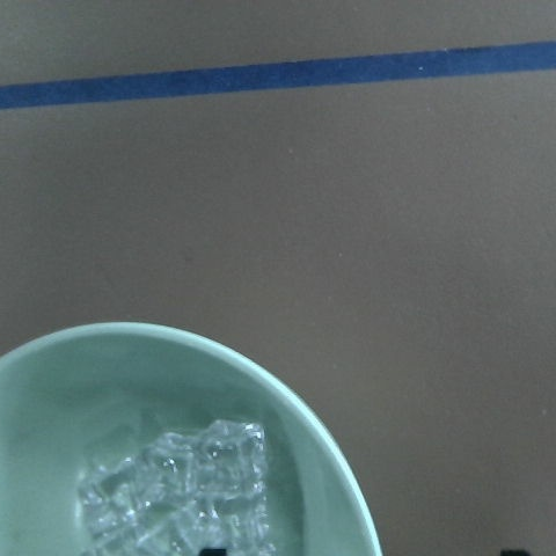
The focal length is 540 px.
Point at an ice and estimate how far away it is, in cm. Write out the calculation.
Pixel: (188, 495)
Edges: (79, 488), (265, 488)
Span in pixels = 265 - 79 = 186 px
Actual span ≈ 6.5 cm
Distance = focal length × actual span / span in pixels = 540 × 6.5 / 186 = 18.9 cm
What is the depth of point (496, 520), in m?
0.174
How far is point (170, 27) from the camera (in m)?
0.207
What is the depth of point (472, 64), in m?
0.187
